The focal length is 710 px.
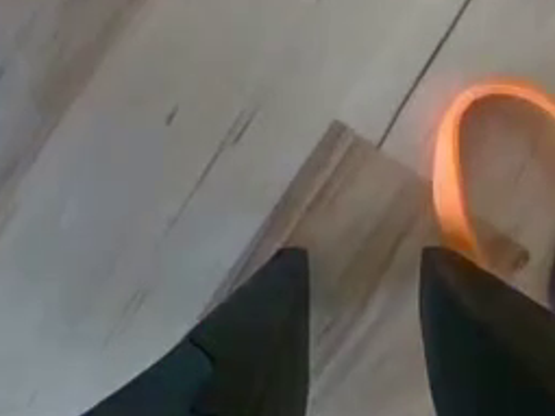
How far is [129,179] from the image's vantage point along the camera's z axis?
97 millimetres

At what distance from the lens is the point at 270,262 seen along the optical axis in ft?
0.33

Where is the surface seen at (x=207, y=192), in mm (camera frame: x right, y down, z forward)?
(-10, -2, 100)

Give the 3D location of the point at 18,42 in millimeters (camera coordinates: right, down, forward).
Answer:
(-32, -21, 88)

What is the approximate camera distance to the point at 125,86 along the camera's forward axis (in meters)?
0.09

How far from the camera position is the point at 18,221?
95 millimetres

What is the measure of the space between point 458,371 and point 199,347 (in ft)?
0.11

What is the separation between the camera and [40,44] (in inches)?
3.51

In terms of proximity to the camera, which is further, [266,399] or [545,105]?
[545,105]

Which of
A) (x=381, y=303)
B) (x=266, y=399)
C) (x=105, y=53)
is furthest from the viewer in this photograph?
(x=381, y=303)

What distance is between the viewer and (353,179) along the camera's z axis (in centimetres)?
10.4

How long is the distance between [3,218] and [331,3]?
53 mm

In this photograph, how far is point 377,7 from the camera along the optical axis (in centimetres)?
9.7

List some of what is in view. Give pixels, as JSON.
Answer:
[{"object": "orange band", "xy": [543, 188]}]

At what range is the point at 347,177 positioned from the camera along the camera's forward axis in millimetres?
104

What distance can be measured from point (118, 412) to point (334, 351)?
57mm

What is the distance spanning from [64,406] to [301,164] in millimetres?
49

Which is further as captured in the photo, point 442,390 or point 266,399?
point 442,390
